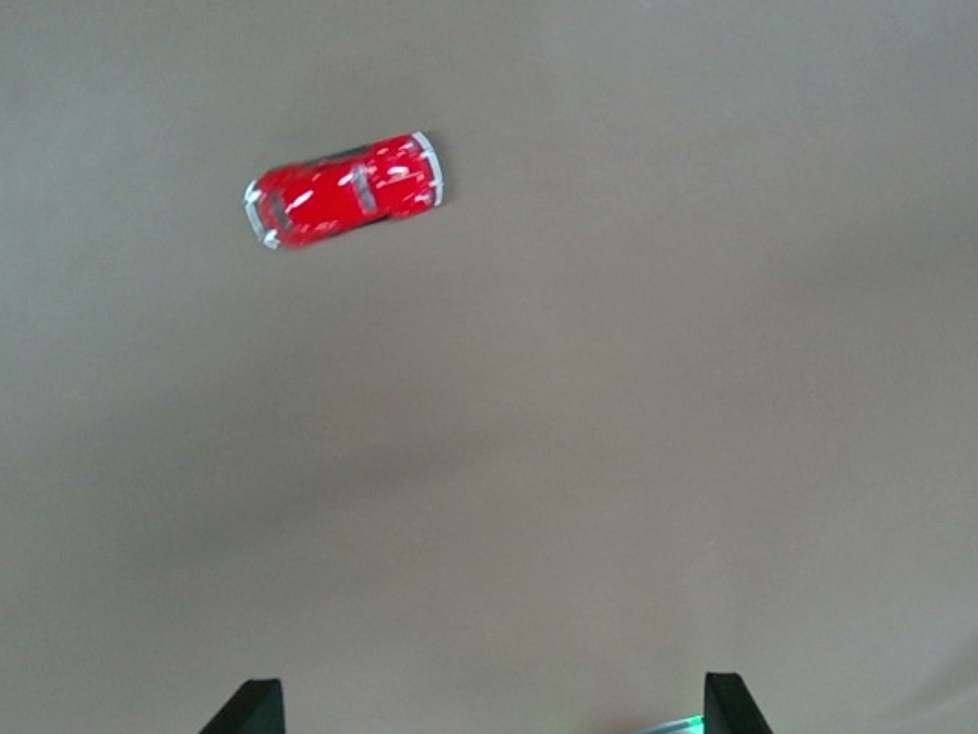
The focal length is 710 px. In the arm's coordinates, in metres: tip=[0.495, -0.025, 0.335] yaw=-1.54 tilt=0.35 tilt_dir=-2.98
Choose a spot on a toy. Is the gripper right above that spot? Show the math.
Toy: pixel (345, 188)
Where the gripper would land: (500, 298)
Gap right in the picture: about -0.087 m
Gap up in the picture: about 0.077 m
Picture right, in the arm's axes = (cos(yaw), sin(yaw)) = (cos(-1.54), sin(-1.54)) = (0.031, -1.000)
Picture up, in the arm's axes = (-sin(yaw), cos(yaw)) = (1.000, 0.031)
Move = gap right * picture right + gap up * picture up = -0.087 * (0.031, -1.000) + 0.077 * (1.000, 0.031) = (0.074, 0.089) m
New position = tip + move = (0.495, -0.025) + (0.074, 0.089) = (0.569, 0.064) m
Distance to move = sqrt(0.074^2 + 0.089^2) = 0.116 m
Lined up (within 0.02 m)? 0.116 >= 0.02, so no
